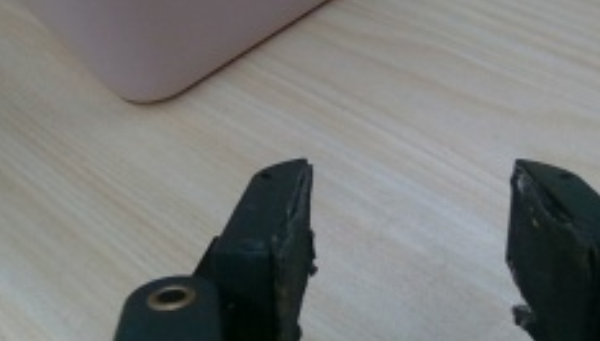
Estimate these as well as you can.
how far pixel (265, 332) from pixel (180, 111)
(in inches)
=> 5.8 inches
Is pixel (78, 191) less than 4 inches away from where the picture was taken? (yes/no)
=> no
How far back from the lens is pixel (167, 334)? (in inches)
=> 2.6 inches
